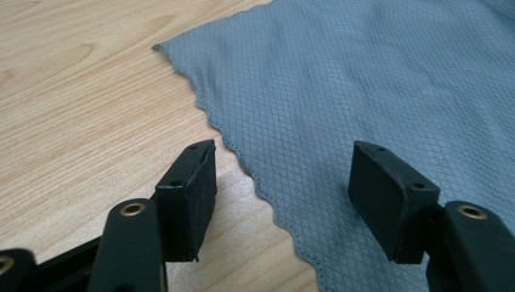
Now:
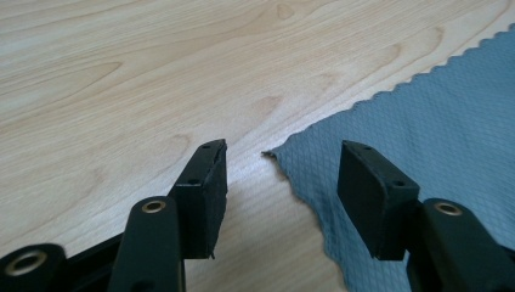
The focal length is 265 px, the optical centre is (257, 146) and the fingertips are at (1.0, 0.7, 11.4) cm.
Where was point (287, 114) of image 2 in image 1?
[178, 25]
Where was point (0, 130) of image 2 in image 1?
out of view
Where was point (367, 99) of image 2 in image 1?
[245, 10]
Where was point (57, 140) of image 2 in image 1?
out of view
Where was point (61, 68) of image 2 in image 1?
out of view
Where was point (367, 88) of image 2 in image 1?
[247, 4]
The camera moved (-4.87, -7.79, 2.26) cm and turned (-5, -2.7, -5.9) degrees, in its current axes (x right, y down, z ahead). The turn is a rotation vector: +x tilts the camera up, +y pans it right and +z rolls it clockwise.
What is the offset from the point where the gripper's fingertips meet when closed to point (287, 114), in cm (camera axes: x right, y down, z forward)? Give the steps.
Match in image 1: (178, 25)
Lens distortion: small
Without the rotation = (178, 25) rotated by (5, 2.7, 5.9) degrees = (203, -10)
Parallax in y = -10 - 114 = -124 px
Pixels from centre = -10 - 146 = -156 px
Depth = (focal length * move down - pixels from centre * move ahead) / parallax = (265 * (-7.79) - (-156) * 2.26) / (-124) = (-2064.35 - (-352.56)) / (-124) = -1711.79 / (-124) = 13.8 cm
Right of the camera = (x - centre x) * depth / focal length = (287 - 257) * 13.8 / 265 = 1.6 cm
Down from the camera = (y - centre y) * depth / focal length = (114 - 146) * 13.8 / 265 = -1.7 cm
Offset = (right, down, depth) - fingertips = (1.6, -1.7, 13.8) - (1.0, 0.7, 11.4) = (0.6, -2.4, 2.4) cm
Between the fingers? no
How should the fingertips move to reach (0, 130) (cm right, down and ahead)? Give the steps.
Match in image 1: out of view, so can't triangulate
Depth by eye: about 13.0 cm
Right of the camera: about -12.8 cm
Down from the camera: about -0.8 cm
Offset = (right, down, depth) - fingertips = (-12.8, -0.8, 13.0) - (1.0, 0.7, 11.4) = (-13.8, -1.5, 1.6) cm
Between the fingers? no
